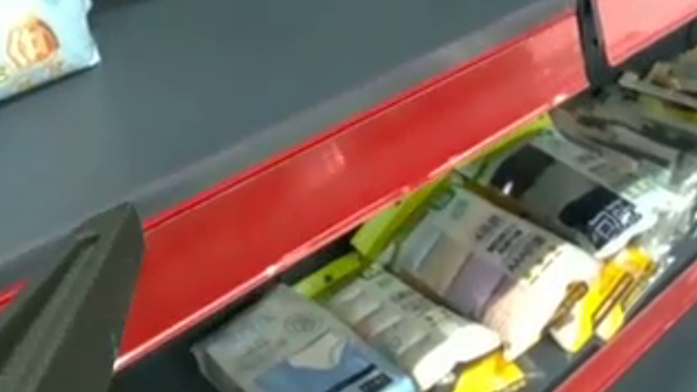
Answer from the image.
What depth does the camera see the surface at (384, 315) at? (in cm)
72.0 centimetres

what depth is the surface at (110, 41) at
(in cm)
34.8 centimetres

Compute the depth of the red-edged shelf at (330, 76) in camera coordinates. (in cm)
30.8 centimetres

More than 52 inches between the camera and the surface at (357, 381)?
no

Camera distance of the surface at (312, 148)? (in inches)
11.2 inches

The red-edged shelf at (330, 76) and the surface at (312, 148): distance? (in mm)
38 millimetres

